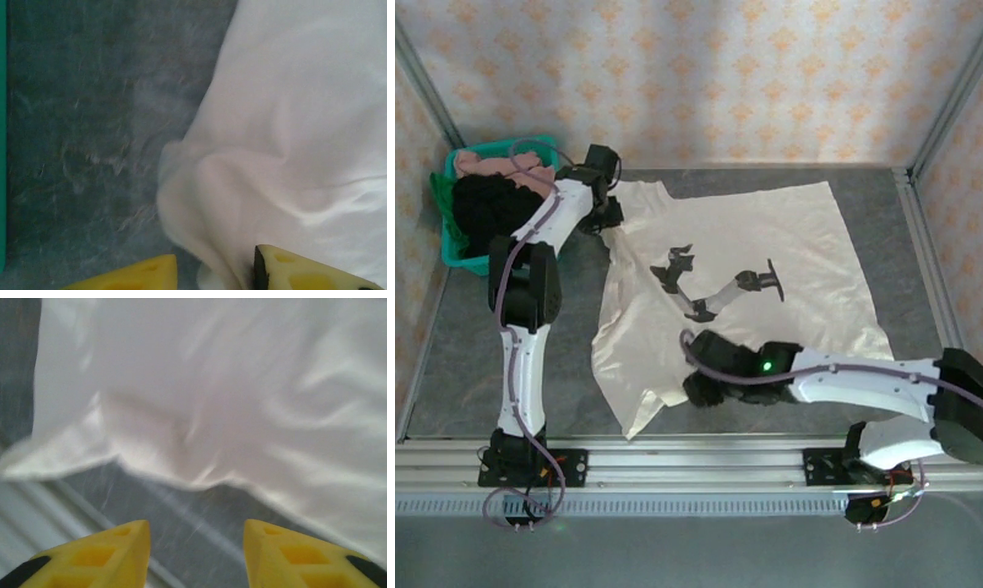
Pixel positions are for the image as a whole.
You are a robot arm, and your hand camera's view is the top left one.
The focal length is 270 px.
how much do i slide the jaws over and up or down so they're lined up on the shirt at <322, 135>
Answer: 5.9 centimetres right, 2.2 centimetres up
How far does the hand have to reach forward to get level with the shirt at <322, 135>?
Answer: About 6.9 centimetres
